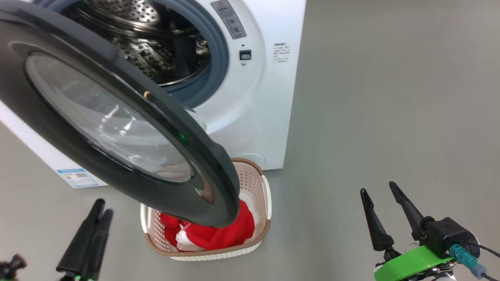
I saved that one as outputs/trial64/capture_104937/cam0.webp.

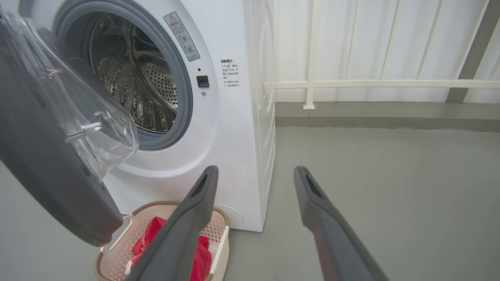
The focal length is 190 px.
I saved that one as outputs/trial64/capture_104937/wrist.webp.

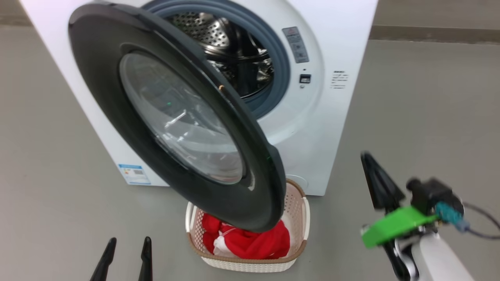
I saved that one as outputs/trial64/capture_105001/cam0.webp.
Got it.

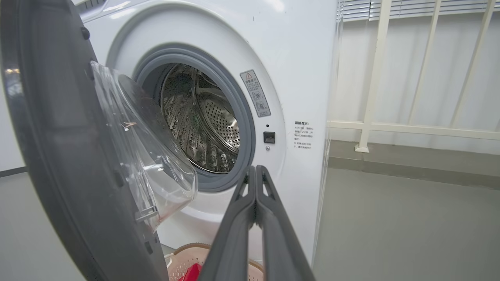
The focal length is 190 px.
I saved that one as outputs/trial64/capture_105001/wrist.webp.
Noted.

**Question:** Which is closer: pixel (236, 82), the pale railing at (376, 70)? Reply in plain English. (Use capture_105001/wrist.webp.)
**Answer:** Pixel (236, 82) is nearer.

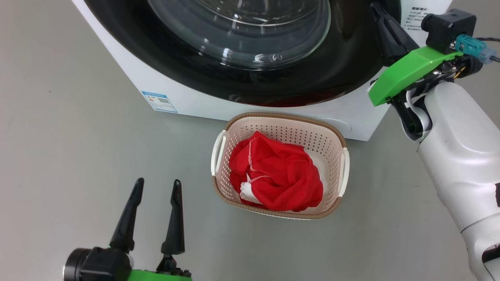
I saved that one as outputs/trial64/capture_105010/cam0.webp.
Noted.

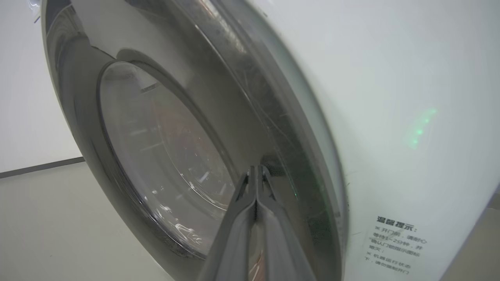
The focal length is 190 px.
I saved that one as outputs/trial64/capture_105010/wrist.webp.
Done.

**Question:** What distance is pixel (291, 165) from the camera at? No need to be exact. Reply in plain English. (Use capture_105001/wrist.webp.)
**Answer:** Its depth is about 33 cm.

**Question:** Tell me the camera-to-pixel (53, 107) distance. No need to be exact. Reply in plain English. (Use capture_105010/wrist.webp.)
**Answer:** I'd say 130 cm.

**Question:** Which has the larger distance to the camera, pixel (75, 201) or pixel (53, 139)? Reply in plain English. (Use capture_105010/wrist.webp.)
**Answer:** Pixel (53, 139), I'd say.

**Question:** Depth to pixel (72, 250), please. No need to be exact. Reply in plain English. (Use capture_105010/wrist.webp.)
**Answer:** 73 cm or so.

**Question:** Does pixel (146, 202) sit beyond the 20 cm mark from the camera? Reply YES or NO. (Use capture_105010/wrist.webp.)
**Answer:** YES

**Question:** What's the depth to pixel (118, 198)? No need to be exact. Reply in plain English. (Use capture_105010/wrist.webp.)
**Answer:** 33 cm or so.

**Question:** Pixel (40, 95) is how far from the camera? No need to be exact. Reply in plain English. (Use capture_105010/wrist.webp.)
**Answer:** Close to 125 cm.

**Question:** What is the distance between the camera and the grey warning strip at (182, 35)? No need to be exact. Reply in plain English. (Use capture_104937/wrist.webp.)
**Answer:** Roughly 33 cm.

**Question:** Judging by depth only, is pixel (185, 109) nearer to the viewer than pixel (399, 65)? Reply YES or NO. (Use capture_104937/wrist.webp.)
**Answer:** YES

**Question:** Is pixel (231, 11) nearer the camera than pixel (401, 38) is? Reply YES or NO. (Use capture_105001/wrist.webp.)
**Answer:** YES

